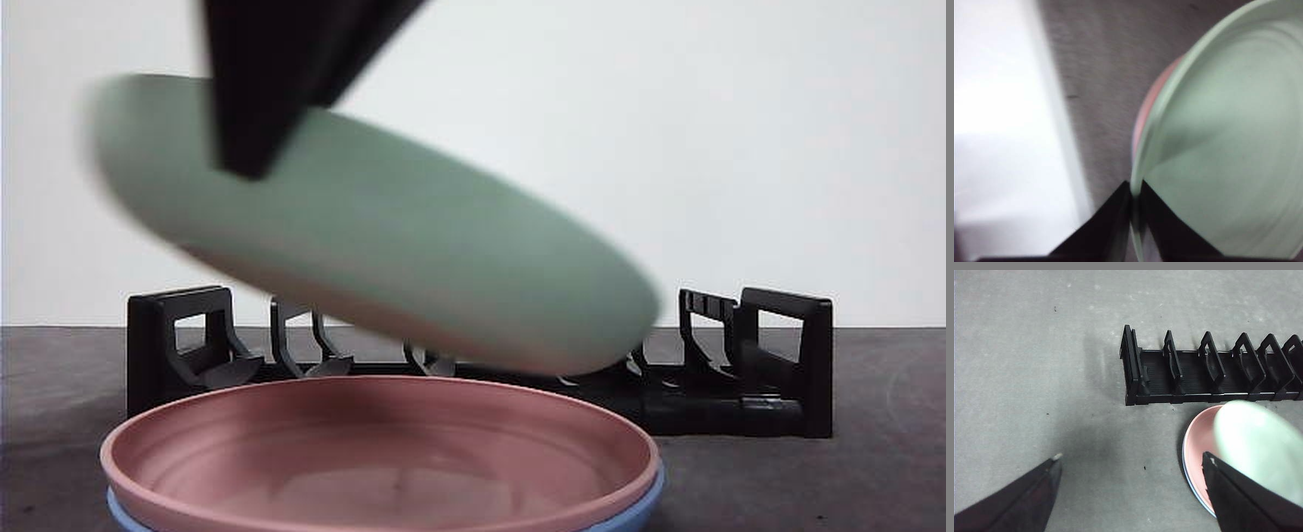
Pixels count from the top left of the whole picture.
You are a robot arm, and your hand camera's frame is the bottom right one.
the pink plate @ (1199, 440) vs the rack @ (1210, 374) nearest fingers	the pink plate
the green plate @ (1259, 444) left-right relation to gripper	right
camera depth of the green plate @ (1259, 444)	0.39 m
